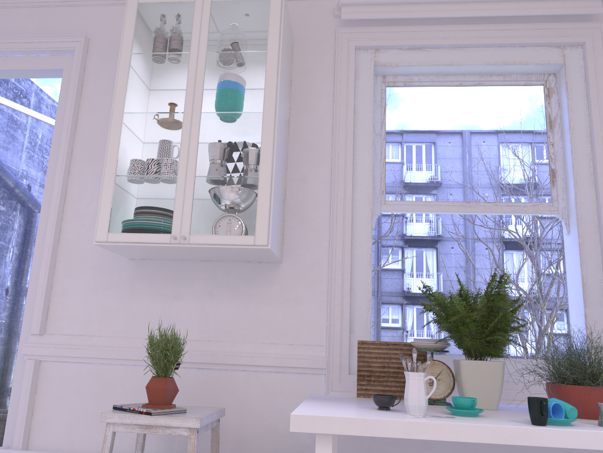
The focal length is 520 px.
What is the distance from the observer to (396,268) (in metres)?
5.95

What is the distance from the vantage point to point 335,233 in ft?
8.82

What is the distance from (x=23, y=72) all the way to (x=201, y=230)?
5.89 ft

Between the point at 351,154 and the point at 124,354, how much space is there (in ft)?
5.11

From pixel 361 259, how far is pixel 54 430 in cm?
176

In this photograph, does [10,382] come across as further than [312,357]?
Yes

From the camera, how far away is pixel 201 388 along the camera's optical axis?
2.58 metres

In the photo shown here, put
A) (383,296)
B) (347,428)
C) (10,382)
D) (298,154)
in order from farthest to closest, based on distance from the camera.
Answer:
(383,296)
(10,382)
(298,154)
(347,428)

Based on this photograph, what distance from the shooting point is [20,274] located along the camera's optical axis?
12.1 ft

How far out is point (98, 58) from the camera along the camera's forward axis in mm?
3082

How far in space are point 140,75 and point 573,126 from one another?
7.35ft

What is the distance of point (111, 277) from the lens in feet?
9.05

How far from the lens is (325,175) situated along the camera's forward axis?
109 inches

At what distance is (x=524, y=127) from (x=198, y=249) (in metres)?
1.89

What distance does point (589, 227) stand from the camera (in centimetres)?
261

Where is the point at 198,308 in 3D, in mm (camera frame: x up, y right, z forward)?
(-418, -526, 2675)

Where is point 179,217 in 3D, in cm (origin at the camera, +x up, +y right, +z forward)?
(4, -56, 238)

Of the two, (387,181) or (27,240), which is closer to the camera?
(387,181)

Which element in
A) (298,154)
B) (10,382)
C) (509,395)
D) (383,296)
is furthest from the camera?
(383,296)

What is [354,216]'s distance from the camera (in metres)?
2.75

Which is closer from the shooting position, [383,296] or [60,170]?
[60,170]

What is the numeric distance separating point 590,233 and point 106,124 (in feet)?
8.70

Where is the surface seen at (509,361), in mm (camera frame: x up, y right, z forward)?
(-648, 996, 2505)
